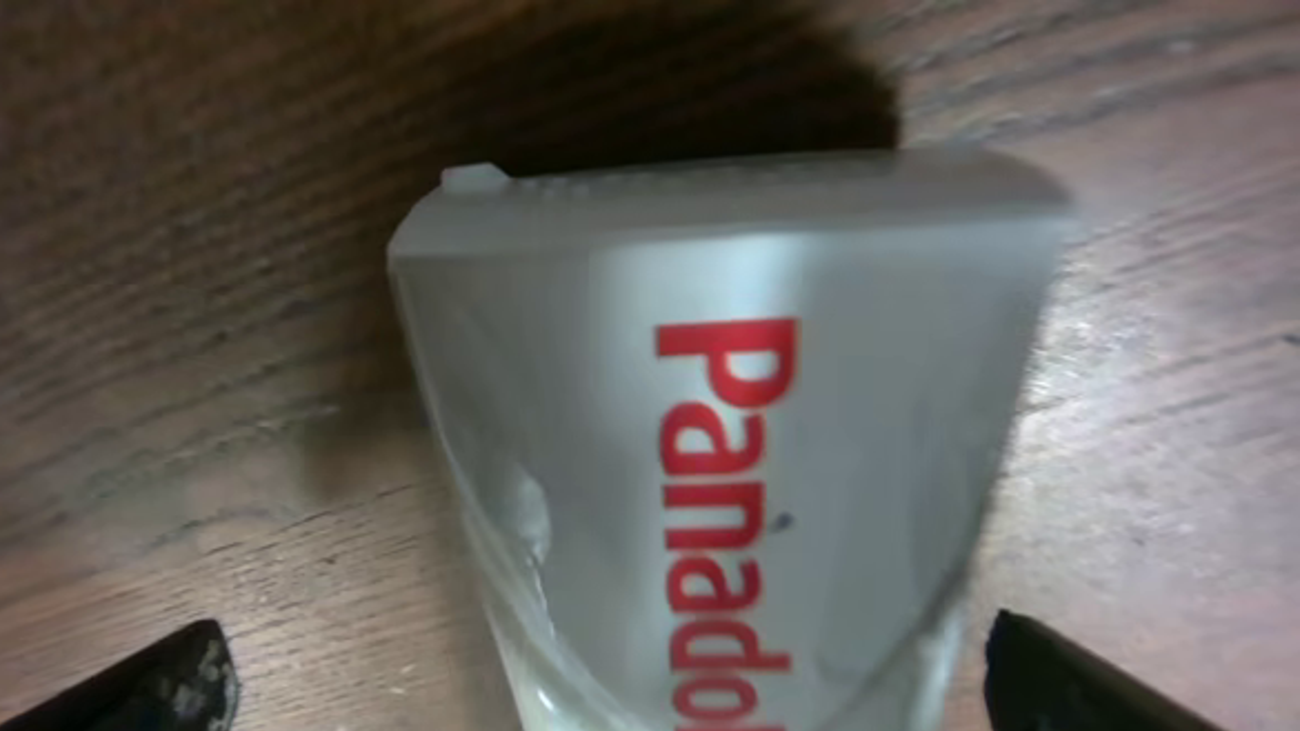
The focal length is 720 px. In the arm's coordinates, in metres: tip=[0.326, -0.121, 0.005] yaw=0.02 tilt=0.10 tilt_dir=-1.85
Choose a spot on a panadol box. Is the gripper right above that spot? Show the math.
Panadol box: pixel (734, 423)
Going straight down, the gripper lands at: (580, 661)
Offset right in the image ~ 0.014 m
Offset up in the image ~ 0.043 m
Image right, in the arm's axes = (cos(yaw), sin(yaw)) = (cos(0.02), sin(0.02)) = (1.000, 0.020)
Image up, in the arm's axes = (-sin(yaw), cos(yaw)) = (-0.020, 1.000)
Move = offset right * image right + offset up * image up = 0.014 * (1.000, 0.020) + 0.043 * (-0.020, 1.000) = (0.013, 0.043) m
Goal = tip + move = (0.326, -0.121) + (0.013, 0.043) = (0.339, -0.078) m
Distance to move = sqrt(0.013**2 + 0.043**2) = 0.045 m
Lined up (within 0.02 m)? 0.045 >= 0.02, so no
